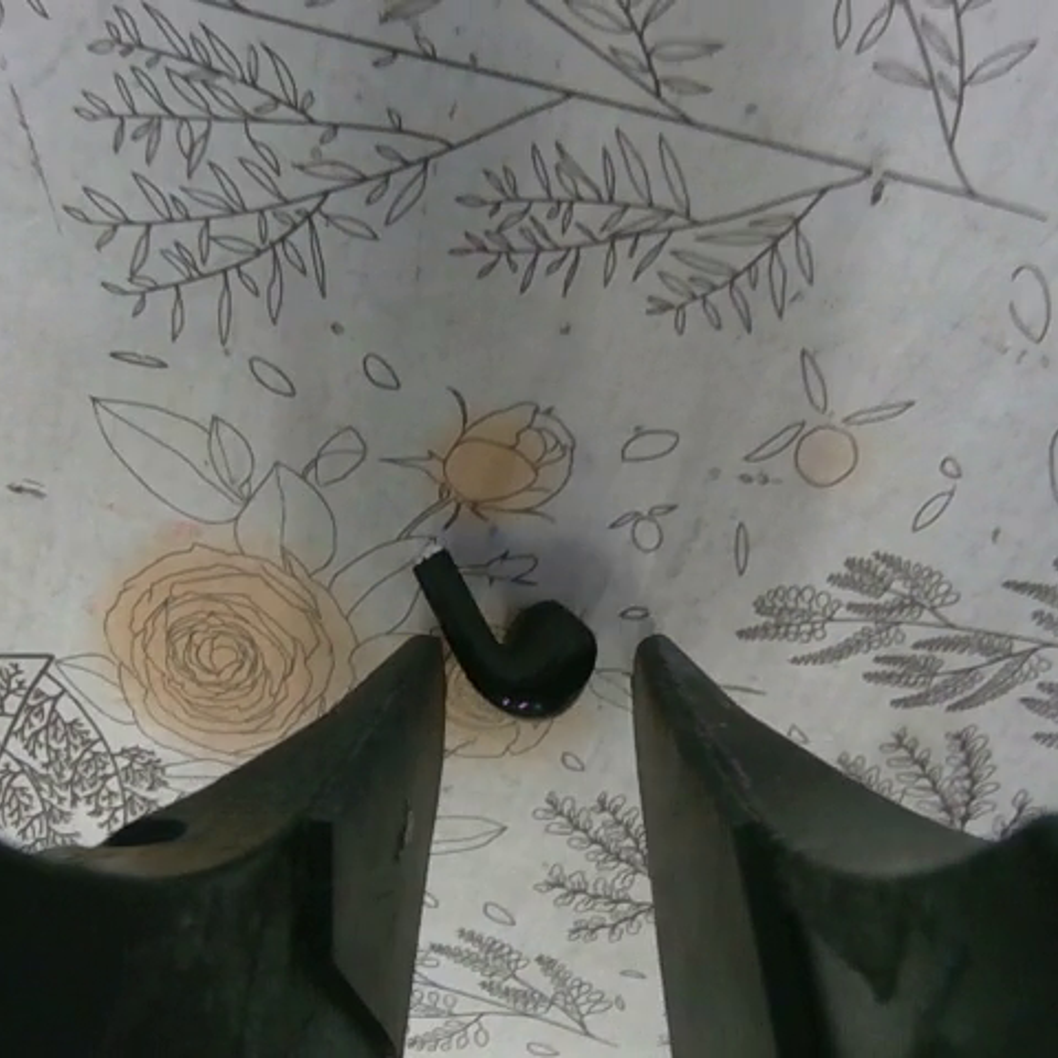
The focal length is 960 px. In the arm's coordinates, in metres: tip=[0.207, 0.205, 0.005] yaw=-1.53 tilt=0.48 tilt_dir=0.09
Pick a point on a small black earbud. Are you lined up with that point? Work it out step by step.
Small black earbud: at (530, 673)
Where the gripper would land: (537, 657)
Gap right in the picture: about -0.001 m
Gap up in the picture: about -0.001 m
Picture right, in the arm's axes = (cos(yaw), sin(yaw)) = (cos(-1.53), sin(-1.53)) = (0.041, -0.999)
Picture up, in the arm's axes = (-sin(yaw), cos(yaw)) = (0.999, 0.041)
Move = gap right * picture right + gap up * picture up = -0.001 * (0.041, -0.999) + (-0.001) * (0.999, 0.041) = (-0.001, 0.001) m
Goal = tip + move = (0.207, 0.205) + (-0.001, 0.001) = (0.206, 0.206) m
Length of the move = sqrt((-0.001)^2 + 0.001^2) = 0.001 m
Lined up (within 0.02 m)? 0.001 < 0.02, so yes
